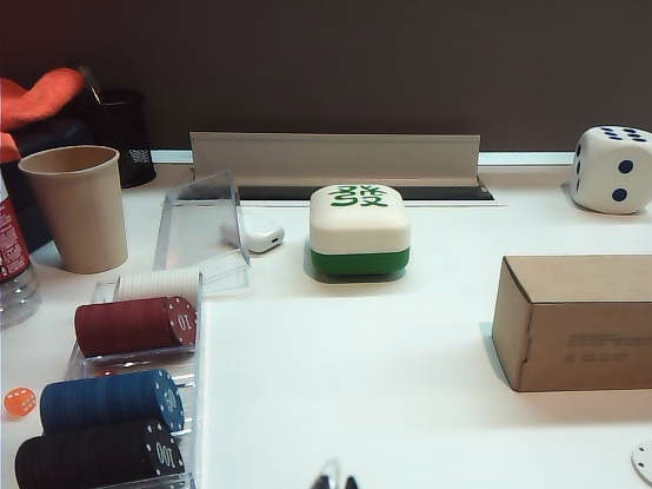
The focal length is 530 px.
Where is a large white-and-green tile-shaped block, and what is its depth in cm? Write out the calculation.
Position in the image: (359, 230)
Edges: (308, 232), (410, 232)
Size in pixels = 410 - 308 = 102 px
Actual size ≈ 8.4 cm
Depth = focal length * actual size / size in pixels = 530 * 8.4 / 102 = 43.6 cm
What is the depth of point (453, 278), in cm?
47.3
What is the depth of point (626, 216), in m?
0.61
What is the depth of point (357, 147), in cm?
68.1
